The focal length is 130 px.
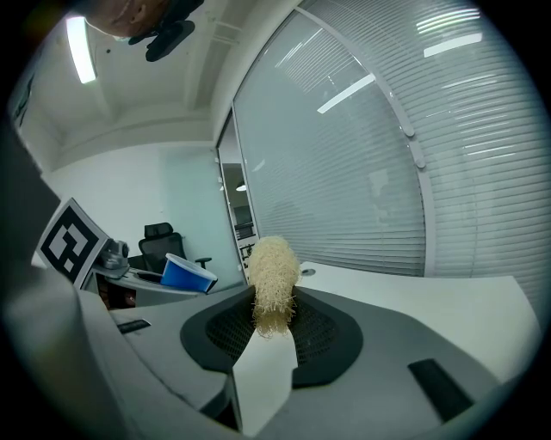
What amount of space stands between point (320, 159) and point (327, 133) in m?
0.113

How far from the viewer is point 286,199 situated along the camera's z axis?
75.2 centimetres

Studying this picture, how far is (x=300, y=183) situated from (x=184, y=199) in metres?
1.623

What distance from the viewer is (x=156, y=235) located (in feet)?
3.851

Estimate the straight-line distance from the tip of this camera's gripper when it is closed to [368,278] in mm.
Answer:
414

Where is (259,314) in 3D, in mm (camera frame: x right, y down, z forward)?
(-13, 76, 88)

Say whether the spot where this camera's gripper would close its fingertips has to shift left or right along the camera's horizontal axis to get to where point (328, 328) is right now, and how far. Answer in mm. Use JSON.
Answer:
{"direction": "right", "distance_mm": 35}

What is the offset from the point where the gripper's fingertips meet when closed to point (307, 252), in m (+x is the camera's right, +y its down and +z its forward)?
(0.180, 0.136, 0.583)

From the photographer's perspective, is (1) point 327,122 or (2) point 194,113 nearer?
(1) point 327,122

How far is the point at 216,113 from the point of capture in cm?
159.9

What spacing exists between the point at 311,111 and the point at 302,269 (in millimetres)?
724

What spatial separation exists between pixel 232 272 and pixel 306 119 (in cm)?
196.5

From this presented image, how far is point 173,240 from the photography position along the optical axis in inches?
48.69

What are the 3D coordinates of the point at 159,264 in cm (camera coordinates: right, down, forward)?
(-133.5, 53.2, 114.4)

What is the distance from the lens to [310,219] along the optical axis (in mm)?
638

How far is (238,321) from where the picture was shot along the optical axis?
0.073 metres

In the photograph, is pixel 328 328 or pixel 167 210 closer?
pixel 328 328

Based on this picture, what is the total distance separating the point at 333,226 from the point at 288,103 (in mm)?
690

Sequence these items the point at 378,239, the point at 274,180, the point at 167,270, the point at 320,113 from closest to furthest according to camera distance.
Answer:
the point at 167,270, the point at 378,239, the point at 320,113, the point at 274,180

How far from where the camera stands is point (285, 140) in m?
0.662

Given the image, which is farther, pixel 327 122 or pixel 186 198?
pixel 186 198

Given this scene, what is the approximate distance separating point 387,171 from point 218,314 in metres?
0.512

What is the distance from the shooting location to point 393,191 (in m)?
0.326

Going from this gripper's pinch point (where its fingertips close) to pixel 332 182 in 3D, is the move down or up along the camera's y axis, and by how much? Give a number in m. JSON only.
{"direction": "up", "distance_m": 0.200}

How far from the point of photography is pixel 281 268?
10.2 centimetres

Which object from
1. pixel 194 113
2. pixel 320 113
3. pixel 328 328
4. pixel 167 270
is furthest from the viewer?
pixel 194 113

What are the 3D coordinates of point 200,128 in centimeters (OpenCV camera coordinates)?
(-131.7, -155.3, 179.3)
